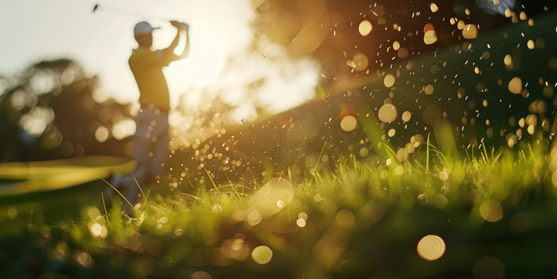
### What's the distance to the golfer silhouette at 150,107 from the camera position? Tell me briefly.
In this image, the depth of the golfer silhouette at 150,107 is roughly 3245 mm.

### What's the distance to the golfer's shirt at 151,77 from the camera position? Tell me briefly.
In this image, the depth of the golfer's shirt at 151,77 is roughly 3494 mm.

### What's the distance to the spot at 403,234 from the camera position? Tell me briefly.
In this image, the depth of the spot at 403,234 is roughly 726 mm.

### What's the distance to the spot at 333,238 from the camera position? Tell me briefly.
In this image, the depth of the spot at 333,238 is roughly 731 mm.

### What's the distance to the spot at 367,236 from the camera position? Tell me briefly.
In this image, the depth of the spot at 367,236 is roughly 731 mm.

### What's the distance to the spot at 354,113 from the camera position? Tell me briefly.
In this image, the depth of the spot at 354,113 is roughly 1149 mm.

